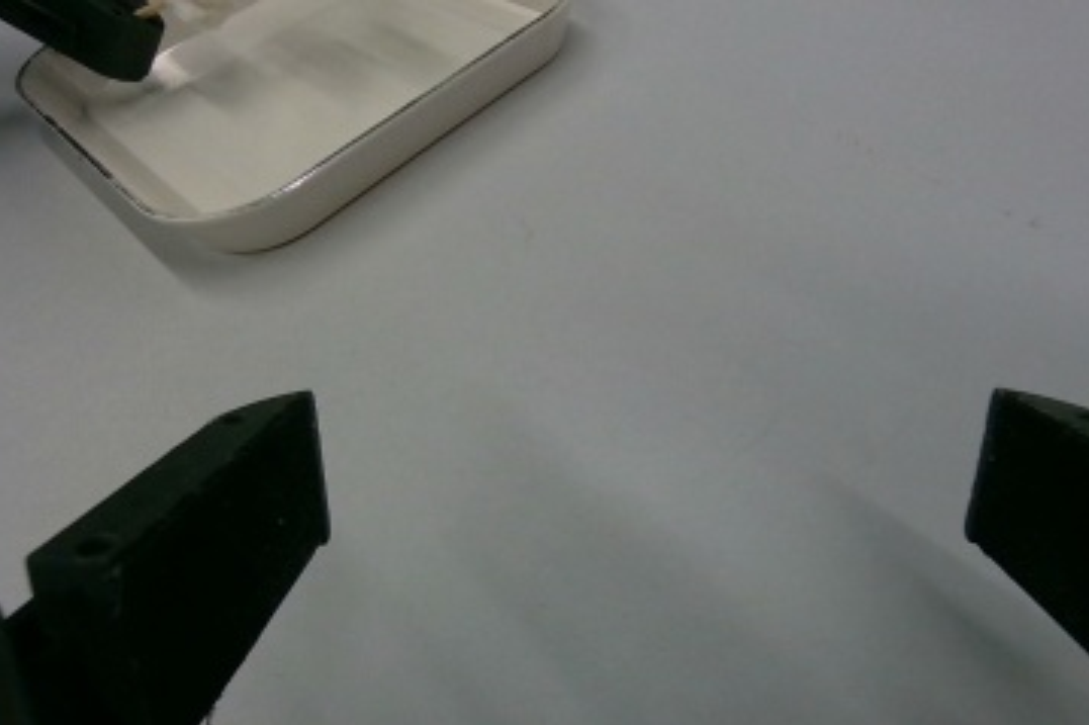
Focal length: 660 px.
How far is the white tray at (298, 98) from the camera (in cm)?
21.5
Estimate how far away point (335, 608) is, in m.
0.116
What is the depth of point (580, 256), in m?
0.160
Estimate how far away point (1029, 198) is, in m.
0.152
